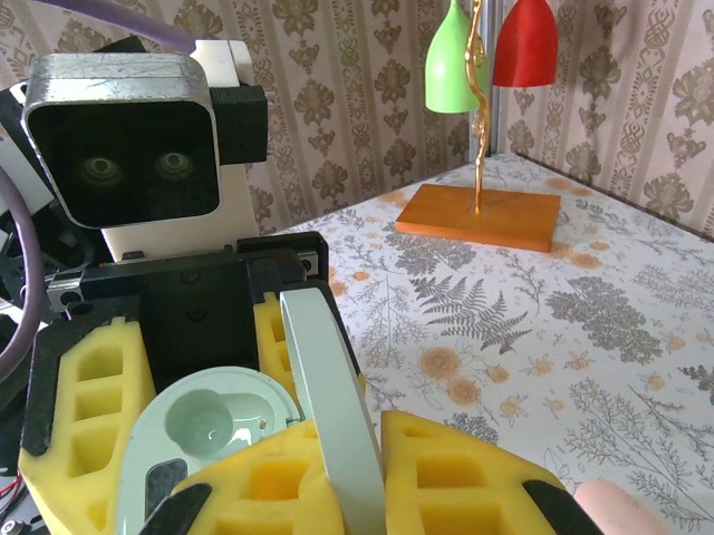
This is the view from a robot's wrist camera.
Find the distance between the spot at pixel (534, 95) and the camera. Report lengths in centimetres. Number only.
72.6

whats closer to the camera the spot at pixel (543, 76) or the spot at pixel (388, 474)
spot at pixel (388, 474)

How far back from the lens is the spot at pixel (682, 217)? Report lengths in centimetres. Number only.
56.9

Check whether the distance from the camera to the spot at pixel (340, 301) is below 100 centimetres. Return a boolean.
True

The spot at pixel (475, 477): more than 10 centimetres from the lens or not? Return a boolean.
False

